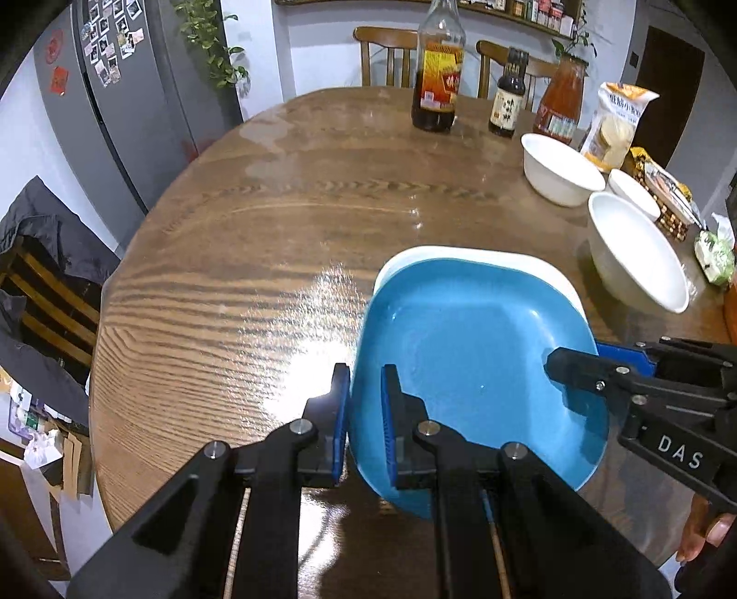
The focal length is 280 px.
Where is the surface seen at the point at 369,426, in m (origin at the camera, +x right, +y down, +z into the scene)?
(0.000, 0.055, 0.115)

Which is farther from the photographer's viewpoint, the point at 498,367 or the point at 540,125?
the point at 540,125

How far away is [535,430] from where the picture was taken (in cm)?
11.7

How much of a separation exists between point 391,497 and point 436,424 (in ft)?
0.143

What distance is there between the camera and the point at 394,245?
0.729 feet

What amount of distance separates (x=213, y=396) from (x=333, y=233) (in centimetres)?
15.6

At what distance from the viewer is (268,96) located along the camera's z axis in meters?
0.995

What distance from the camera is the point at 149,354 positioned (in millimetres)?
167

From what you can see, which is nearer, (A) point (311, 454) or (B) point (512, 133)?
(A) point (311, 454)

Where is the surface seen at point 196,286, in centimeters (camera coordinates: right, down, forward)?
(-14.2, -1.2, 20.1)

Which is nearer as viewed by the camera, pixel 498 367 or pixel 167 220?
pixel 498 367

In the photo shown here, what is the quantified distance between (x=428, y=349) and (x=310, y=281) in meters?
0.103

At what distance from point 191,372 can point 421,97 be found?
403mm

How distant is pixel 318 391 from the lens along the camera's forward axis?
6.28 inches

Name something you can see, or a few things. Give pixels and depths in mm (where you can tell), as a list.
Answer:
- dark jacket (73, 239)
- round wooden table (258, 221): 240 mm
- blue plate (465, 350): 142 mm

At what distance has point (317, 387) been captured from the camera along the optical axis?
0.161 metres

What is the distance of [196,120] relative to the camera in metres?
0.805

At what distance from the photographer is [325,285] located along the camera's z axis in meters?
0.201
